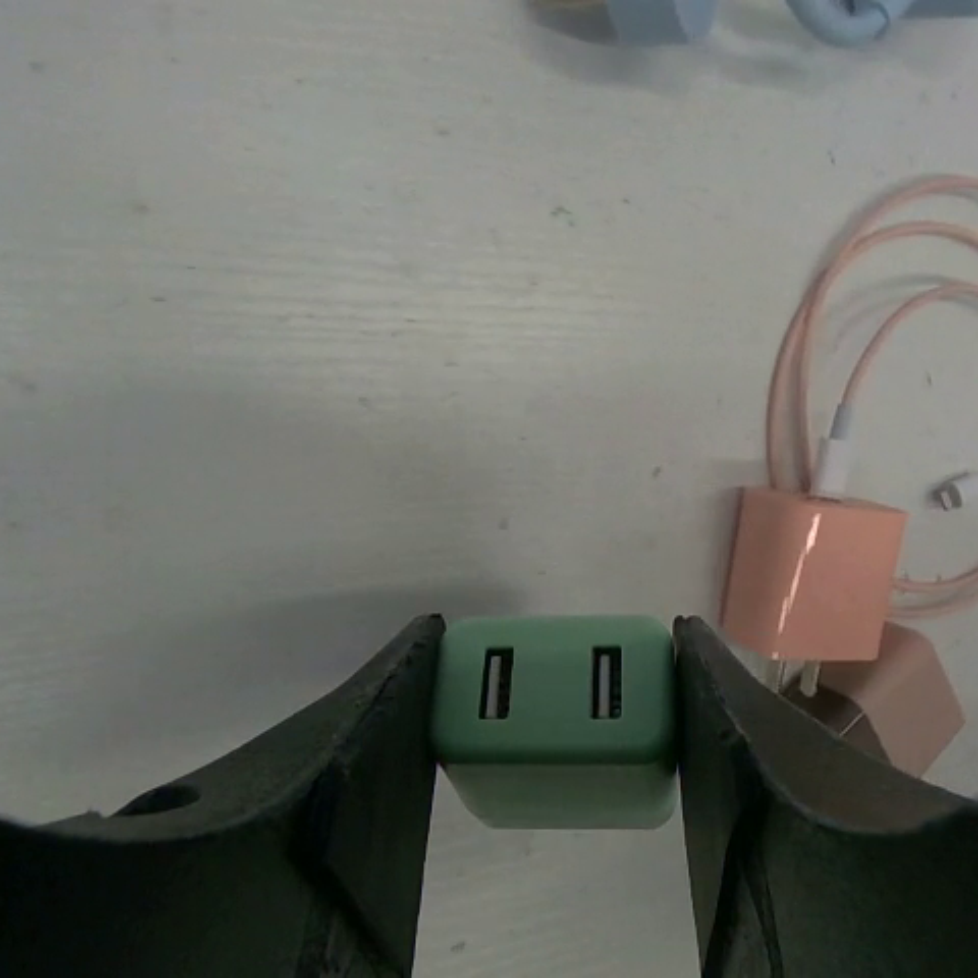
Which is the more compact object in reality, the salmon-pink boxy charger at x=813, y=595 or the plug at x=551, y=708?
the plug

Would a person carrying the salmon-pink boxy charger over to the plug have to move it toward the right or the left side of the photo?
left

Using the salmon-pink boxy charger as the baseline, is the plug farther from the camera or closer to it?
closer

